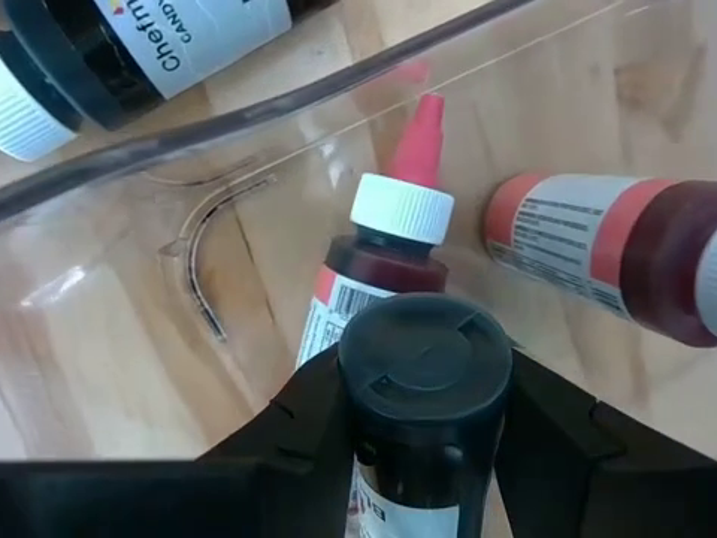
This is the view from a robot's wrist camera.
Give the depth of the red-tipped white-capped bottle near column 381, row 260 relative to the camera.
Answer: about 0.126 meters
How far does the broad white-capped red bottle near column 672, row 260 lie from the point of view of this shot?
Answer: about 0.096 meters
Could you estimate how far the small dark-capped plastic bottle near column 426, row 375 is from the camera?
Answer: about 0.080 meters
Range to the white cap near column 3, row 97?
Answer: about 0.104 meters
does the camera sit more than 0.07 meters from pixel column 410, row 278
Answer: yes
Measure the broad white-capped red bottle near column 672, row 260 to the white cap near column 3, row 97, straight line.
Answer: about 0.143 meters
Looking at this photo, what's the depth of pixel column 90, row 265?
Answer: about 0.141 meters
